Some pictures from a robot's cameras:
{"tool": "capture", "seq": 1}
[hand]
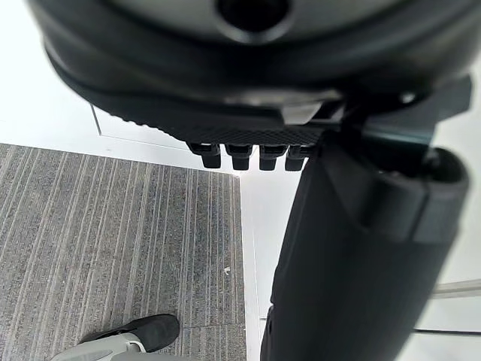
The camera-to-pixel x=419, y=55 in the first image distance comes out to 1.7 inches.
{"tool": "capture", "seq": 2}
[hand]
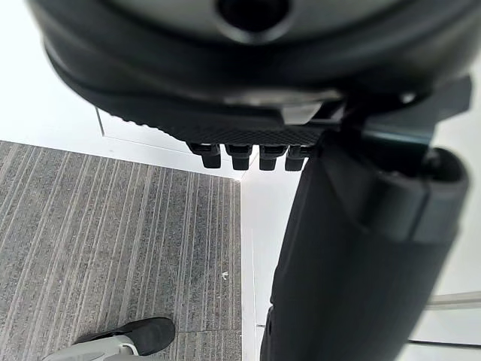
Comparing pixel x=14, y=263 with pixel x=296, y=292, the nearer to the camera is pixel x=296, y=292.
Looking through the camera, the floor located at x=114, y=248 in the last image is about 21.9 inches away.
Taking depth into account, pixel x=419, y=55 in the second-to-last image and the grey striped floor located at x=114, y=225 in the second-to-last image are 26.2 inches apart.
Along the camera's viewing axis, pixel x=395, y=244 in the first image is 1.7 inches out.
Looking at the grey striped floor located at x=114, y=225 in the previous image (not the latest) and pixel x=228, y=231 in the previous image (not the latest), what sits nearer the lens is the grey striped floor located at x=114, y=225 in the previous image (not the latest).
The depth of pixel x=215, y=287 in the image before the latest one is 23.8 inches.
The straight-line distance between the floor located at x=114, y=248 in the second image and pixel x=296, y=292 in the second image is 24.3 inches.
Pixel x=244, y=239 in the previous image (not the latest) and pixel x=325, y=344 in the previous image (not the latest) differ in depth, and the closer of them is pixel x=325, y=344 in the previous image (not the latest).
